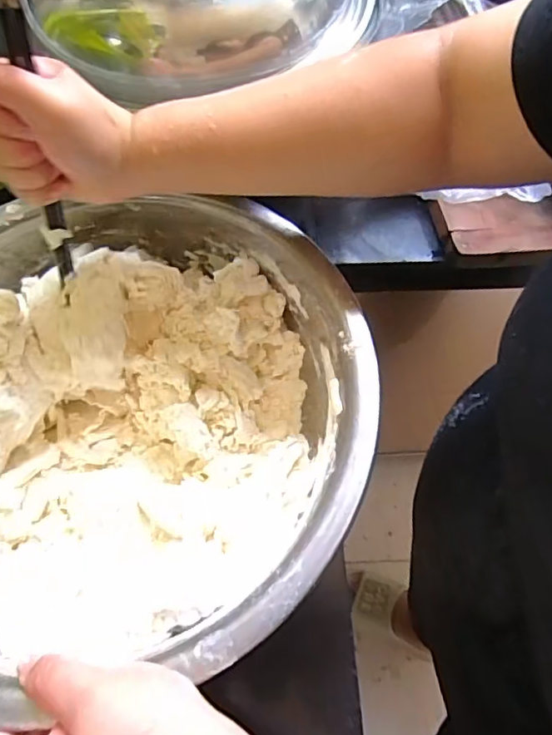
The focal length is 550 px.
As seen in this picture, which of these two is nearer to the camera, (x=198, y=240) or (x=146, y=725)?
(x=146, y=725)

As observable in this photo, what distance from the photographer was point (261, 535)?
0.36m

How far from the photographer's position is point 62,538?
1.275 feet

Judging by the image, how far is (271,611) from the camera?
28.3 centimetres

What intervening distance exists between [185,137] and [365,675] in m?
1.08

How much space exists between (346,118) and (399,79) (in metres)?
0.04

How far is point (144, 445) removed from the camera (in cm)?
42.1

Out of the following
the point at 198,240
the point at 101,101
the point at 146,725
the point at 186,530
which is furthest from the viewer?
the point at 198,240

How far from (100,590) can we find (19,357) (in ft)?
0.51

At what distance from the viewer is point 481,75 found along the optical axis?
27.0 cm

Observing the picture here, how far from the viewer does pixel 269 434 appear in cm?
41.7

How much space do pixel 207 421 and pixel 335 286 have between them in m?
0.13

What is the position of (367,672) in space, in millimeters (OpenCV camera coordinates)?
(166, 549, 1106)

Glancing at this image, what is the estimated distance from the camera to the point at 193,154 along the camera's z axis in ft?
1.00

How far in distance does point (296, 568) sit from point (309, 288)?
0.18 meters

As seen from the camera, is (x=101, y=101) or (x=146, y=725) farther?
(x=101, y=101)

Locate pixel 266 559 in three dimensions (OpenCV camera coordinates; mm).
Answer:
(-7, 111, 349)

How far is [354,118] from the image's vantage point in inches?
11.43

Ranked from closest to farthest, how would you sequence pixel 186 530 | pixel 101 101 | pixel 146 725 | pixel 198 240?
pixel 146 725 → pixel 101 101 → pixel 186 530 → pixel 198 240

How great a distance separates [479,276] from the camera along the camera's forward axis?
0.53 m

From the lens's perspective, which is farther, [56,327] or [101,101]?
[56,327]

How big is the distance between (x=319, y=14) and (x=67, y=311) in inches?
12.82

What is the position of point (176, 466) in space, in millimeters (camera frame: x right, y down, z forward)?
(-75, 67, 413)
